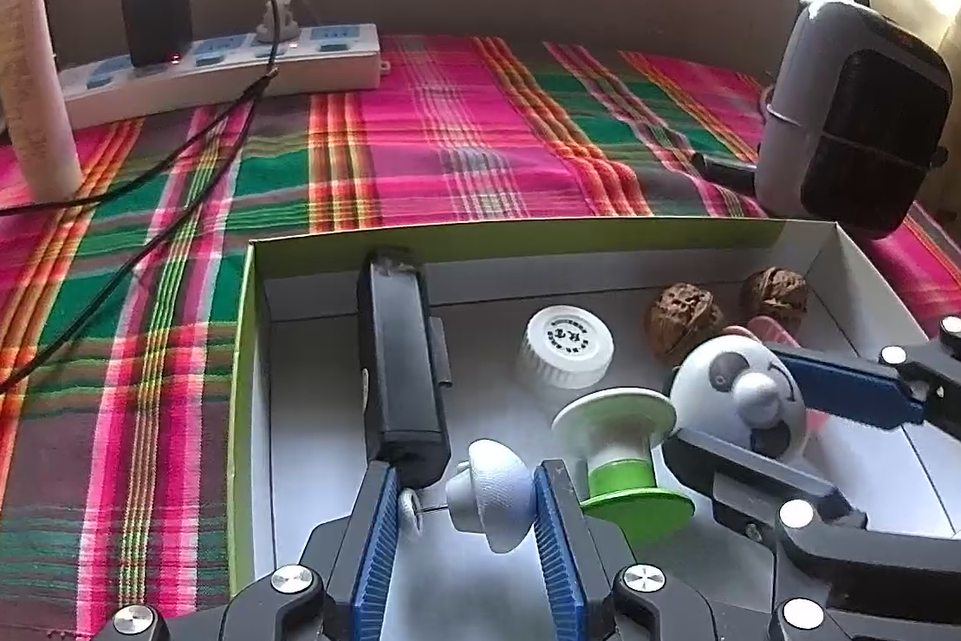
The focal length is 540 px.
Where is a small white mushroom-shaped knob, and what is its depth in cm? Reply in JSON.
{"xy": [498, 495], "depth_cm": 10.5}
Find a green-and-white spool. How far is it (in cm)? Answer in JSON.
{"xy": [626, 456], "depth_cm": 12.4}
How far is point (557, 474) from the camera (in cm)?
10.9
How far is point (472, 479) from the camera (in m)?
0.108
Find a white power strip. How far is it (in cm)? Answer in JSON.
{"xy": [223, 68], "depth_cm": 27.2}
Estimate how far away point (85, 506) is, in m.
0.121
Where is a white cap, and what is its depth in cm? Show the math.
Position in the image: (565, 350)
Opposite edges: (521, 348), (613, 348)
Span in the image = 613 - 521 = 92 px
True span ~ 2.8 cm
Depth = focal length * true span / span in the image = 540 * 2.8 / 92 = 16.4 cm
